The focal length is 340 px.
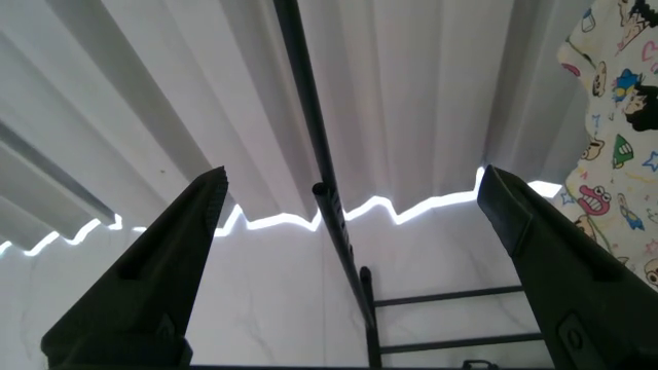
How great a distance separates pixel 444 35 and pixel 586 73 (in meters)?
0.328

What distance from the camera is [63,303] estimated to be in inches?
49.68

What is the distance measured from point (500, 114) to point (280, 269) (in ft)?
2.910

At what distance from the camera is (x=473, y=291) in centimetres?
106.7

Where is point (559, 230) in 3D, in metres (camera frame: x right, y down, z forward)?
(0.110, 0.022, 0.157)

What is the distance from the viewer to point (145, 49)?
77.0 cm

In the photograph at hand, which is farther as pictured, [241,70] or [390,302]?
[390,302]

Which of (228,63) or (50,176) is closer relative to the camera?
(228,63)

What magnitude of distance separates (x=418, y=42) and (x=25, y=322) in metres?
1.663

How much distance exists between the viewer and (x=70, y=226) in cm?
138.8

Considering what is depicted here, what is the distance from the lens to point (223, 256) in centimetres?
126.5

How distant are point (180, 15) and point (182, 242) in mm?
716

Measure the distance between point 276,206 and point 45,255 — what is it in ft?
3.328

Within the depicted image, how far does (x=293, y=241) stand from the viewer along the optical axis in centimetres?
125.5

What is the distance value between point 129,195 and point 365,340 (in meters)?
0.949

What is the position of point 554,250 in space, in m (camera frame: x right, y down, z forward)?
(0.103, 0.029, 0.150)

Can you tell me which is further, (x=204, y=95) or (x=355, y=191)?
(x=355, y=191)

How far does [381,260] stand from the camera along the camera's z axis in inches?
46.10

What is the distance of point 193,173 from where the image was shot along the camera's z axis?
1.104 m

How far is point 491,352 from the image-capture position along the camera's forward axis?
37.95 inches

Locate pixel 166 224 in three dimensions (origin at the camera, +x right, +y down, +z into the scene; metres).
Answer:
(-0.078, 0.019, 0.162)
